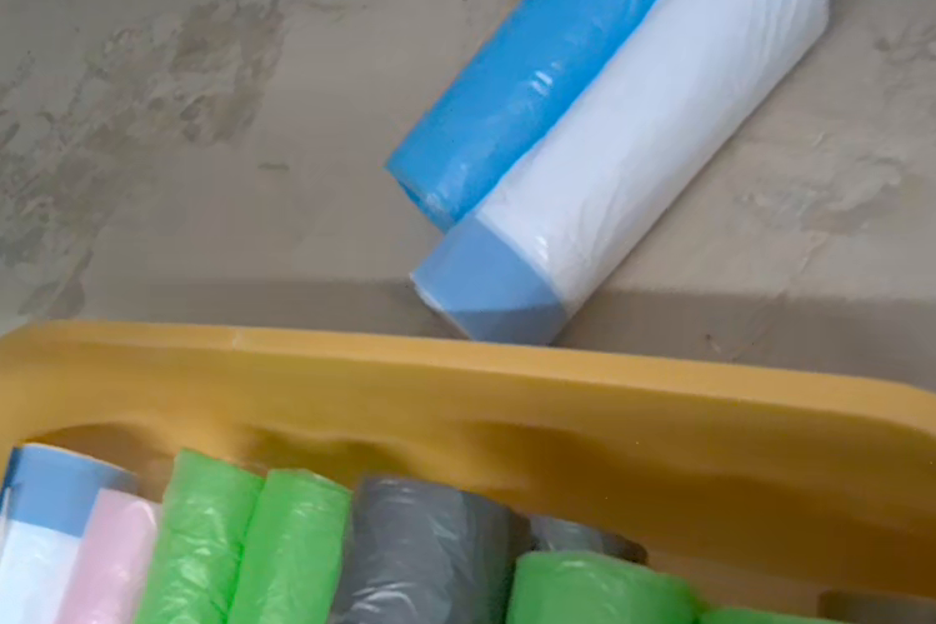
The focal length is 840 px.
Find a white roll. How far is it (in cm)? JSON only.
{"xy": [732, 23], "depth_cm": 25.6}
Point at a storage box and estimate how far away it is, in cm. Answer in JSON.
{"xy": [791, 485], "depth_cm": 21.7}
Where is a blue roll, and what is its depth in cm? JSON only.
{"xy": [575, 16], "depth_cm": 28.2}
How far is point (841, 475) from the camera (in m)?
0.20
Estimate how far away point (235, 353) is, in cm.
26.3
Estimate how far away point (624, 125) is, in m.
0.26
